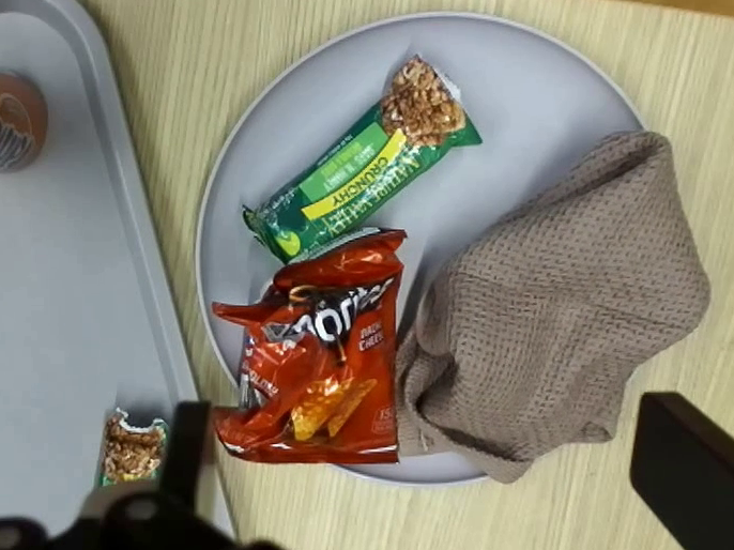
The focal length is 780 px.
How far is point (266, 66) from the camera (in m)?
0.428
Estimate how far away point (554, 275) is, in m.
0.390
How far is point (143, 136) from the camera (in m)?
0.439
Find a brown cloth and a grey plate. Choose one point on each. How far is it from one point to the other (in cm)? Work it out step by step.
Brown cloth: pixel (572, 293), depth ≈ 39.9 cm
Grey plate: pixel (544, 104), depth ≈ 42.5 cm
Gap in the image plane ≈ 10.5 cm
Depth gap = 42.5 − 39.9 = 2.6 cm
Distance = √(gap in the image plane² + depth gap²) = √(10.5² + 2.6²) = 10.8 cm
